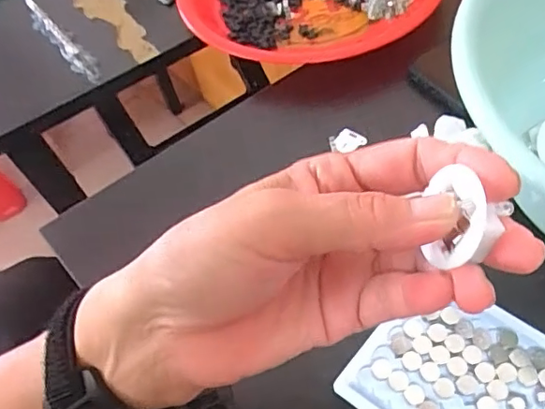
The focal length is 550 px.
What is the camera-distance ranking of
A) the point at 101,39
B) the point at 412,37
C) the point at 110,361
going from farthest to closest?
the point at 101,39 → the point at 412,37 → the point at 110,361

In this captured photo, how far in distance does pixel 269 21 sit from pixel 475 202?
14.79 inches

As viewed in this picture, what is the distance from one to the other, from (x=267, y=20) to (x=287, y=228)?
0.37 m

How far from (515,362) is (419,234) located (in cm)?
16.7

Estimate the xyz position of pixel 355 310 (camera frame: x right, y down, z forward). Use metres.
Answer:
(0.032, 0.041, 0.202)

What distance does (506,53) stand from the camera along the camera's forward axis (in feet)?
1.24

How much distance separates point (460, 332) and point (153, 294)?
0.19m

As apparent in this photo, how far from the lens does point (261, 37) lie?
0.49 m

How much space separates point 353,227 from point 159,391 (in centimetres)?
10.0

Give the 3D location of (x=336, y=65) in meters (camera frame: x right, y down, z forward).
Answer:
(0.053, -0.108, 0.443)

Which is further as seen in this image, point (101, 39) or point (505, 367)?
point (101, 39)

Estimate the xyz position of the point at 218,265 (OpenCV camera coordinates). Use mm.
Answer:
(-16, 20, 175)

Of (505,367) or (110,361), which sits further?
(505,367)

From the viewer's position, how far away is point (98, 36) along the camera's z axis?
1.735 feet

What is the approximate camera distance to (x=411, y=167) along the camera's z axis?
19.0 cm

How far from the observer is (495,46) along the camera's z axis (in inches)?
14.63

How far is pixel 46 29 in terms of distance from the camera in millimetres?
540

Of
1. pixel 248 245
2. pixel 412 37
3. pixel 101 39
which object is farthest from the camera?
pixel 101 39

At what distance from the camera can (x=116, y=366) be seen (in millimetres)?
207

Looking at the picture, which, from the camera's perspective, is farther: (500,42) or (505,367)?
(500,42)

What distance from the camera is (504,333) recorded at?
0.966 feet

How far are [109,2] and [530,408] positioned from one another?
488mm

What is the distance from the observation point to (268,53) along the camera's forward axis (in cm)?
44.8
